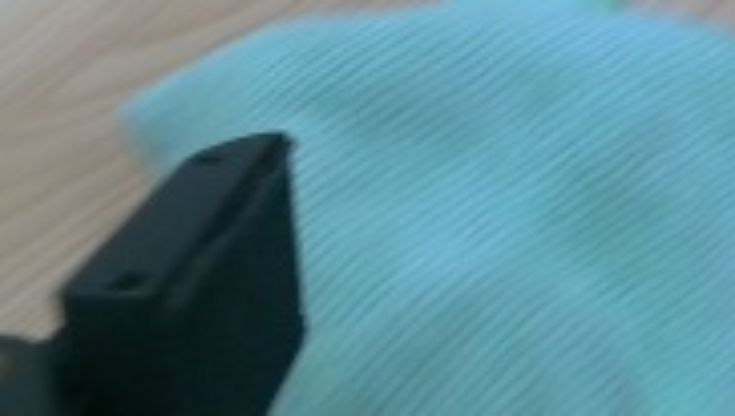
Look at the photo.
Q1. what is distance of point (551, 90) to the camera
[centimeters] No need to be exact.
A1. 19

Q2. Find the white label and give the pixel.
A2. Not in frame.

Q3. Length of the straight line joining point (409, 353) and the green microfibre cloth at (571, 248)? [centimeters] No need to be exact.
A3. 4

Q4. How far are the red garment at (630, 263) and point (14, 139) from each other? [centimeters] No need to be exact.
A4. Red garment not visible.

